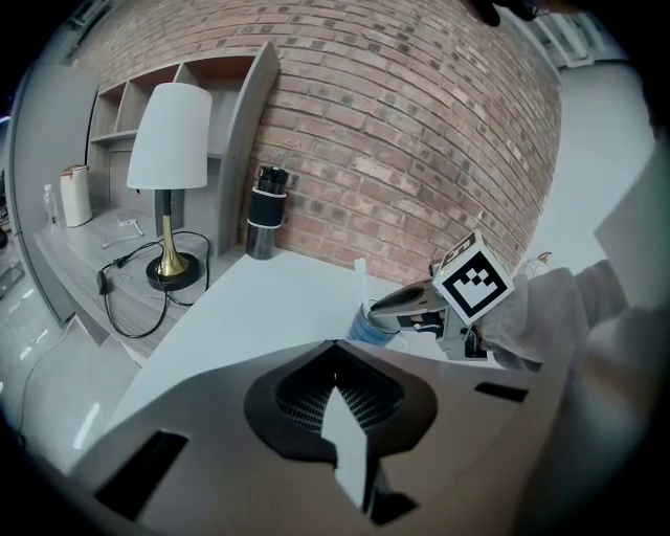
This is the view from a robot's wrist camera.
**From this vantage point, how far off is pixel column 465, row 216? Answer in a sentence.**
Pixel column 465, row 216 sits 0.487 meters from the camera.

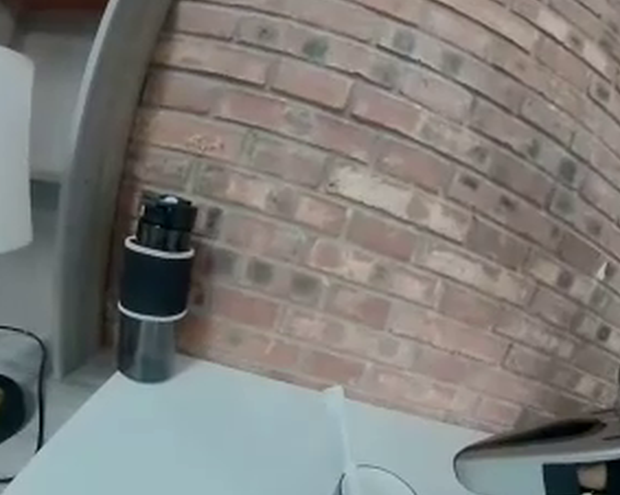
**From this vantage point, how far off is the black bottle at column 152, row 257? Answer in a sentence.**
The black bottle at column 152, row 257 sits 0.386 meters from the camera.

